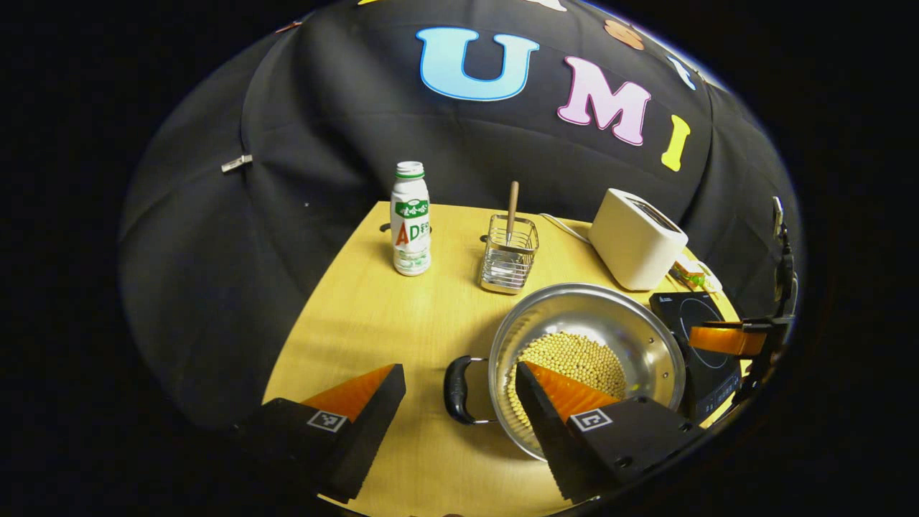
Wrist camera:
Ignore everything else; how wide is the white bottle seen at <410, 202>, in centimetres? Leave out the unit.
5.4
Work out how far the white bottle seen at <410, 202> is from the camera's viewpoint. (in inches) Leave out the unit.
11.6
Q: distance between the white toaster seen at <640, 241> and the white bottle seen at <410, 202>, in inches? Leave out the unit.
16.5
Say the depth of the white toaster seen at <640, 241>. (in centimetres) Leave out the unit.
35.5
